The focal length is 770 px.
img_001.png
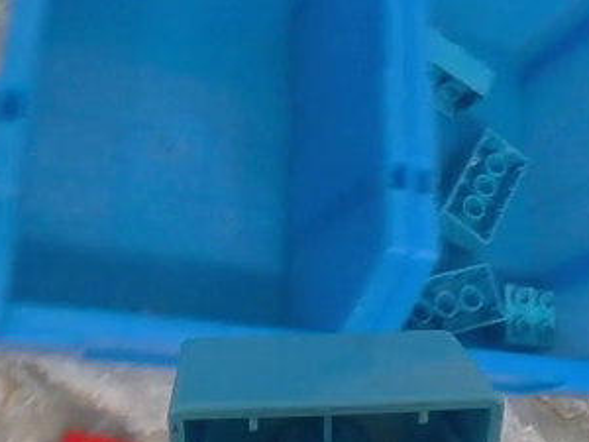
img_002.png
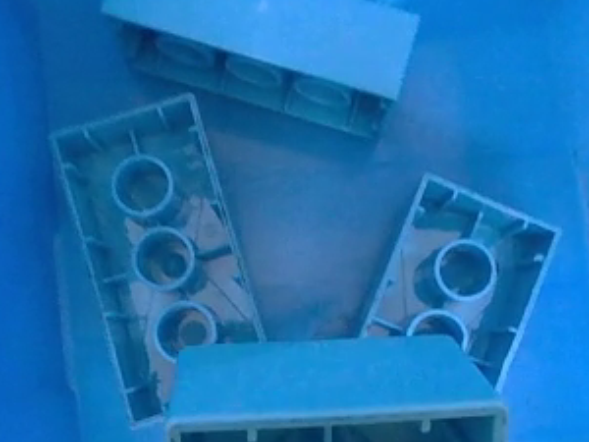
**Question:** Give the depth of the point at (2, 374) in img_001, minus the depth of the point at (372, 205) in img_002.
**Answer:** 0.144m

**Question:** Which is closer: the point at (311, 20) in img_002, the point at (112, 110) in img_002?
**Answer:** the point at (311, 20) in img_002

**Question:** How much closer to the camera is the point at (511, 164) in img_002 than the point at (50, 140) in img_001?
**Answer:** 0.180m

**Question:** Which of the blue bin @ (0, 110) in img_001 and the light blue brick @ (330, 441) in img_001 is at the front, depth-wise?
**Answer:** the light blue brick

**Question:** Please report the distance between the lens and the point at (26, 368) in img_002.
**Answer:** ~0.148m

